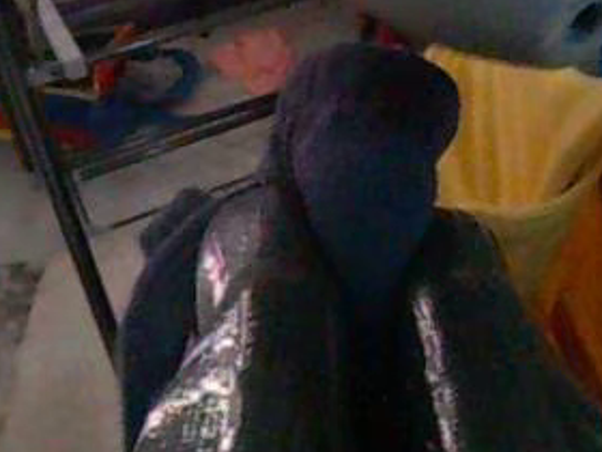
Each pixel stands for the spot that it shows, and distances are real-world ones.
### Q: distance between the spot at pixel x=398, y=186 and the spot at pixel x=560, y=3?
About 2.1 centimetres.

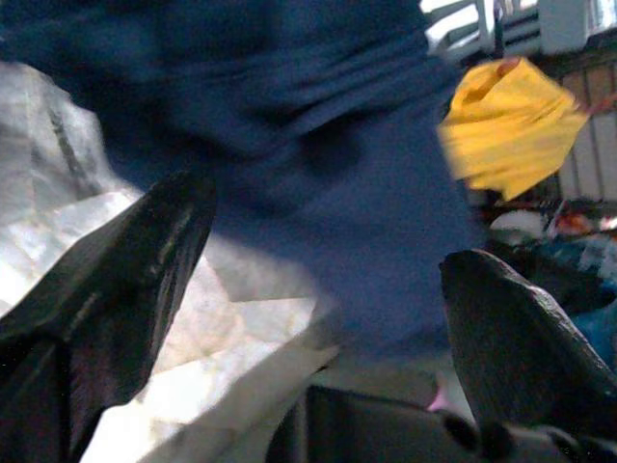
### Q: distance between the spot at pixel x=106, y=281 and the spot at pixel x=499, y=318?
About 7.3 centimetres.

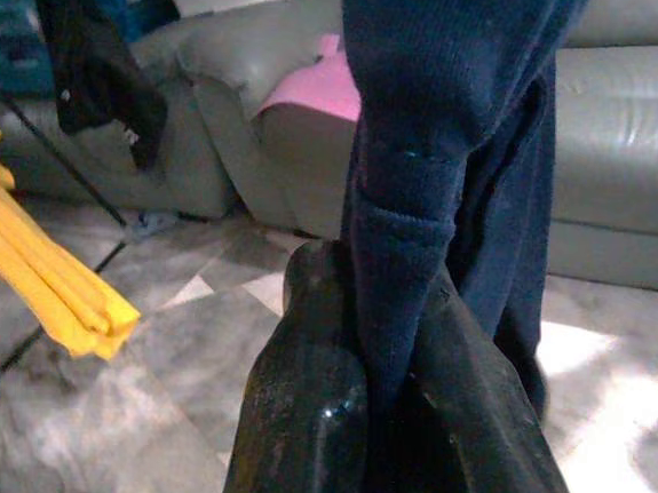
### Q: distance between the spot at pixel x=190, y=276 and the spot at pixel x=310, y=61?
About 62.9 centimetres.

